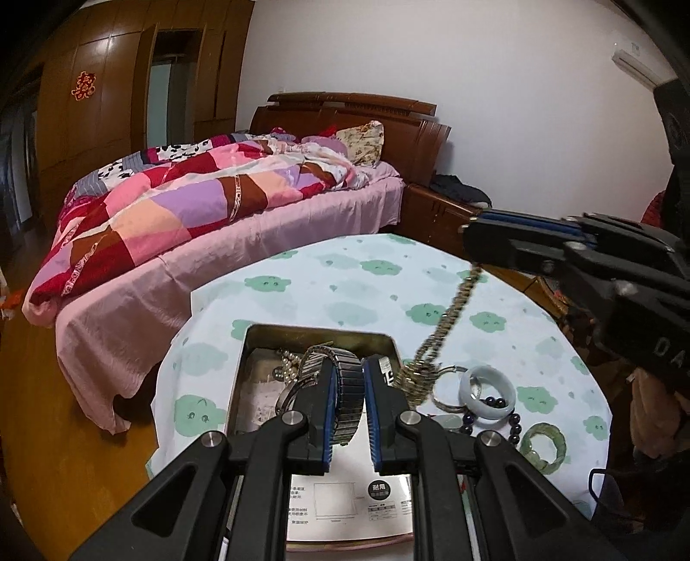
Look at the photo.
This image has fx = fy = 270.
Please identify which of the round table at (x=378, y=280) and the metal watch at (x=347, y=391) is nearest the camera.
metal watch
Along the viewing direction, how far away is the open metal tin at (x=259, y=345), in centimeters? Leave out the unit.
26.5
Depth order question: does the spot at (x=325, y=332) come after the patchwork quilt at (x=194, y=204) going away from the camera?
no
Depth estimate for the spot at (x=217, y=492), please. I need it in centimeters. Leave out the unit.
4.9
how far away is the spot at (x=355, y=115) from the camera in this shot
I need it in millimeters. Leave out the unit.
1721
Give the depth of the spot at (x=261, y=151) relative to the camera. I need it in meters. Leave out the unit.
1.260
